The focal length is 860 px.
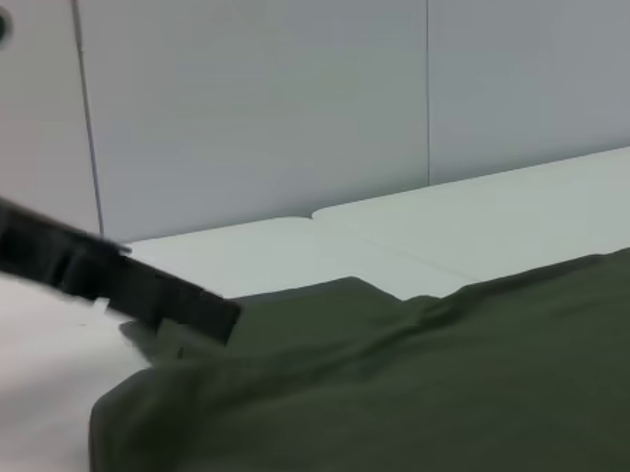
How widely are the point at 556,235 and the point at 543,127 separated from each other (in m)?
0.356

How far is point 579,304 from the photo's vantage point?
0.597 meters

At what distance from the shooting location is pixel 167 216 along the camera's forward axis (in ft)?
2.797

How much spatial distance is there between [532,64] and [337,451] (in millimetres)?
759

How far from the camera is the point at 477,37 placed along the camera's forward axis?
1.005m

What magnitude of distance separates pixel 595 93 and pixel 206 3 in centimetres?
56.0

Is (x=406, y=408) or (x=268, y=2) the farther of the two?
(x=268, y=2)

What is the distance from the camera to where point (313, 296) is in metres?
0.646

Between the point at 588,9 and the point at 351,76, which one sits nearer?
the point at 351,76

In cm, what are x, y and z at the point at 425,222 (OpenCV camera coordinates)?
(11.0, -1.3, 84.9)

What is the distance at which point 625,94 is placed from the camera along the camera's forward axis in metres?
1.151

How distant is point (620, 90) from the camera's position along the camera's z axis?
114.6 centimetres

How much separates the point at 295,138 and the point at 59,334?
376 mm

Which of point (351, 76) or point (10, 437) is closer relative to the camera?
point (10, 437)

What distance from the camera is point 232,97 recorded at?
2.826ft

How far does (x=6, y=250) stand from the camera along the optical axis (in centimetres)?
43.4

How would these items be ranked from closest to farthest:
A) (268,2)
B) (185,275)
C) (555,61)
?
(185,275)
(268,2)
(555,61)

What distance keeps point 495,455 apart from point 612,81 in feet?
2.782

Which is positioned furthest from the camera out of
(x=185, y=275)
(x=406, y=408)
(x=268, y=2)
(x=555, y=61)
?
(x=555, y=61)

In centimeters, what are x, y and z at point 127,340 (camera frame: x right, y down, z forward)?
(-12.6, 7.0, 59.4)

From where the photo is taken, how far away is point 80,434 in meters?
0.472

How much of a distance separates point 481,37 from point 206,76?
35.4 centimetres

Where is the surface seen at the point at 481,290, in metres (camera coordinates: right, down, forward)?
(0.121, 0.040, 0.622)
